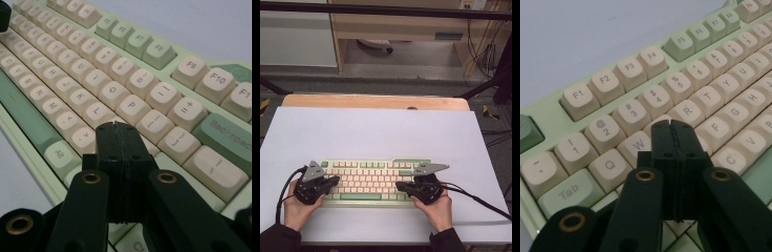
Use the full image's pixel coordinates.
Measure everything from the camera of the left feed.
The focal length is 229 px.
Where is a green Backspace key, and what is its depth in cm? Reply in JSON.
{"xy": [234, 143], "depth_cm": 11.9}
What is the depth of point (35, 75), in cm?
19.6
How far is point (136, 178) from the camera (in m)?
0.07
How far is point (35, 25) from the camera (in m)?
0.23
